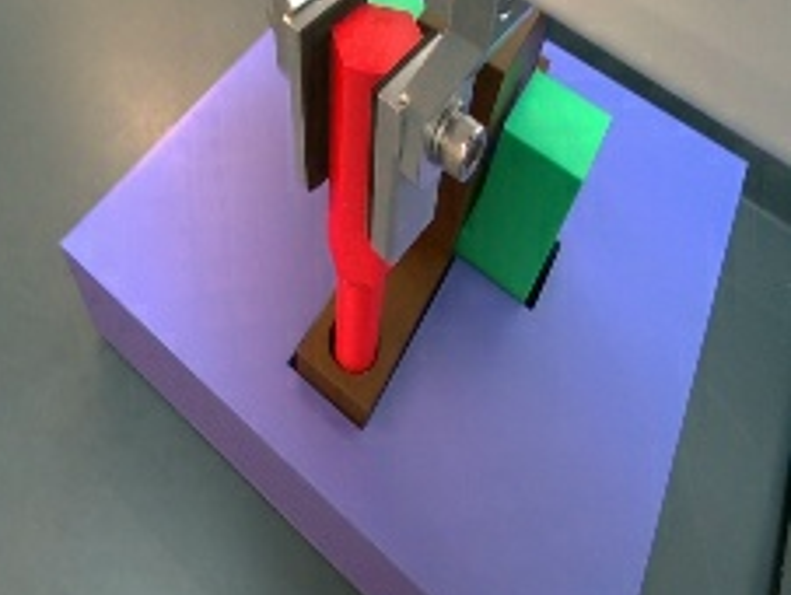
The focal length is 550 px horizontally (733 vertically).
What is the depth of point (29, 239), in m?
0.281
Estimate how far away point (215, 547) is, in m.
0.226
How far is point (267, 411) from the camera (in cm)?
19.5
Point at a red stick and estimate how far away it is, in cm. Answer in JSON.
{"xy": [369, 40], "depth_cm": 12.8}
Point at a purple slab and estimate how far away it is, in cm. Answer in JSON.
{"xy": [502, 498], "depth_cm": 18.8}
